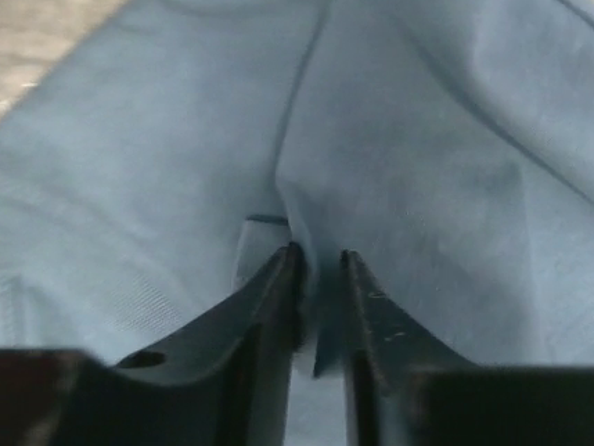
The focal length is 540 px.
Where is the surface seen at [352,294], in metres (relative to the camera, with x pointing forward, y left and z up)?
(0.110, -0.011, -0.014)

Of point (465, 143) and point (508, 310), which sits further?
point (508, 310)

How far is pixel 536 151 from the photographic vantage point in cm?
15.6

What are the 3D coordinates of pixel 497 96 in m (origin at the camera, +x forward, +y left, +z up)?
(0.147, -0.056, 0.036)

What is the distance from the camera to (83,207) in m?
0.158

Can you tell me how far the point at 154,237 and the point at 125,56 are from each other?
0.052 meters

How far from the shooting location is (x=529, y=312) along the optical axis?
0.590 feet

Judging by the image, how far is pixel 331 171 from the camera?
0.158 meters

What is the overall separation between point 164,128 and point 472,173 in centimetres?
9.1

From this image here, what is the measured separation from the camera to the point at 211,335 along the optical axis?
8.9 centimetres

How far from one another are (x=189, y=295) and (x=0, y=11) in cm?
9.2

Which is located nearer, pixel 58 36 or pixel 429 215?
pixel 58 36

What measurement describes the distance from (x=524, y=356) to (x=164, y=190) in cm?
13.3

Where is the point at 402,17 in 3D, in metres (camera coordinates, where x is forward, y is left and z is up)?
(0.143, -0.029, 0.056)

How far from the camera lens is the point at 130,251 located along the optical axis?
16.3 cm

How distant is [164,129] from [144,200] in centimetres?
2.1

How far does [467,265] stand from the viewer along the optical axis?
0.562 ft

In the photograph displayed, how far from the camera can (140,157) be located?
0.154 m

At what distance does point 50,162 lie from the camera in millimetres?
153

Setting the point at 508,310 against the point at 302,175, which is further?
the point at 508,310
